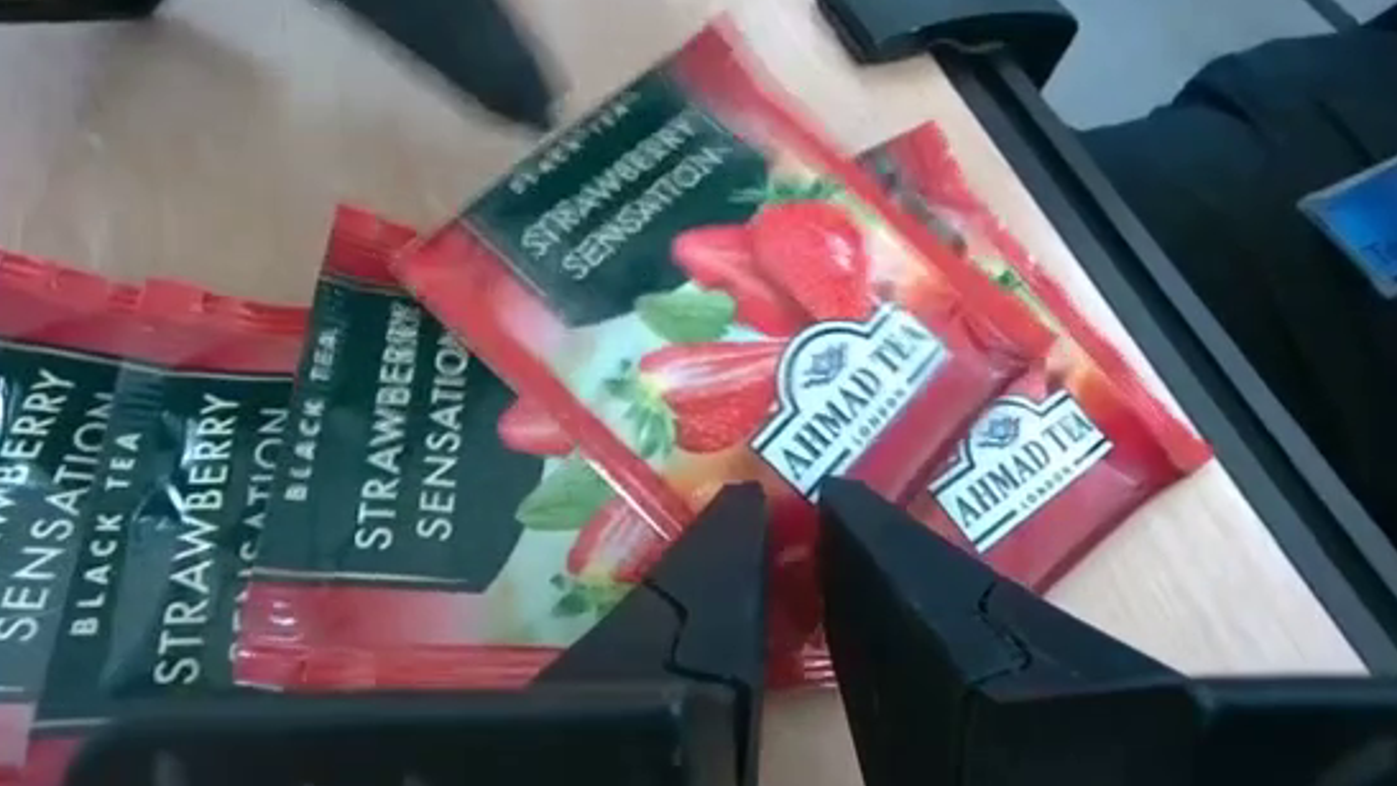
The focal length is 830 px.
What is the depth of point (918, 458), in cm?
11.3
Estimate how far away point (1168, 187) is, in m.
0.458
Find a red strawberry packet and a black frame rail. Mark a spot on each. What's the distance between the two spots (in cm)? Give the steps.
Red strawberry packet: at (688, 279), depth: about 12.2 cm
Black frame rail: at (1393, 618), depth: about 12.8 cm
Offset across the image: about 12.2 cm
Depth offset = 12.8 - 12.2 = 0.6 cm
Total distance = sqrt(offset across the image^2 + depth offset^2) = sqrt(12.2^2 + 0.6^2) = 12.2 cm
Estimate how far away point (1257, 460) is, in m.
0.140
